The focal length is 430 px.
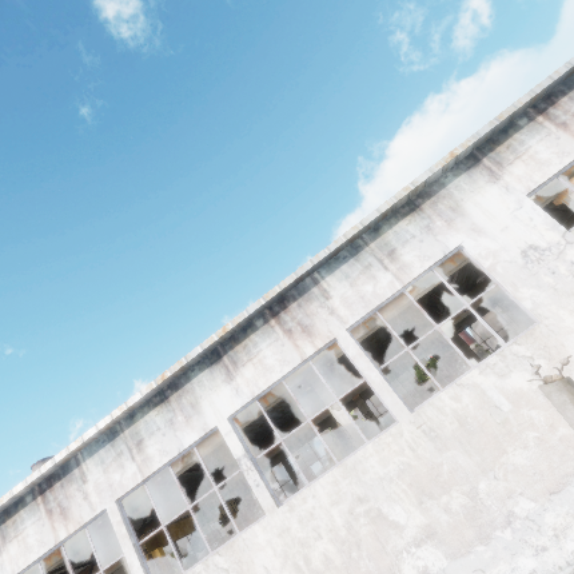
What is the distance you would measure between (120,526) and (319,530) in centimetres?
565

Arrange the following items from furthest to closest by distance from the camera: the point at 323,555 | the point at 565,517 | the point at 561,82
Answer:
the point at 561,82 > the point at 323,555 > the point at 565,517

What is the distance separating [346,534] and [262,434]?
18856 mm

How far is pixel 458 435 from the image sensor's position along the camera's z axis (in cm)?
1018

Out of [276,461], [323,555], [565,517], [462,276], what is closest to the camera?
[565,517]

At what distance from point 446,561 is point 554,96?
1194 centimetres

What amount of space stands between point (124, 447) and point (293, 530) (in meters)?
5.39

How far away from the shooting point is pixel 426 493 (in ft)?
32.8

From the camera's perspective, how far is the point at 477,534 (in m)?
9.52

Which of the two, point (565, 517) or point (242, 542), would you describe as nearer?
point (565, 517)

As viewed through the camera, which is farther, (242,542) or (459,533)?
(242,542)

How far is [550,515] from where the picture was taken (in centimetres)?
931

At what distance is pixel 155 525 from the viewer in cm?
2948

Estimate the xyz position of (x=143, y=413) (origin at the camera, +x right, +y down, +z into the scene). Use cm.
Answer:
(-432, 379, 1240)

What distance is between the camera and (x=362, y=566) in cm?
985

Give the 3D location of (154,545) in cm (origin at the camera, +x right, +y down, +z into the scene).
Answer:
(-526, 1016, 1622)

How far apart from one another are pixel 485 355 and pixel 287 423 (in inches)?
622

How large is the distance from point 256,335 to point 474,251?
6181 mm

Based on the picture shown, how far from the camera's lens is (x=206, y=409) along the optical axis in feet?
39.2

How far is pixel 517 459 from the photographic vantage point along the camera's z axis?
9759 millimetres

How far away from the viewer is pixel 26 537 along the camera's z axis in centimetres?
1219

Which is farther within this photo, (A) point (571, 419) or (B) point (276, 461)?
(B) point (276, 461)

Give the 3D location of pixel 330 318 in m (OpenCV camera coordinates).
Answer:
(1.14, 0.89, 11.80)
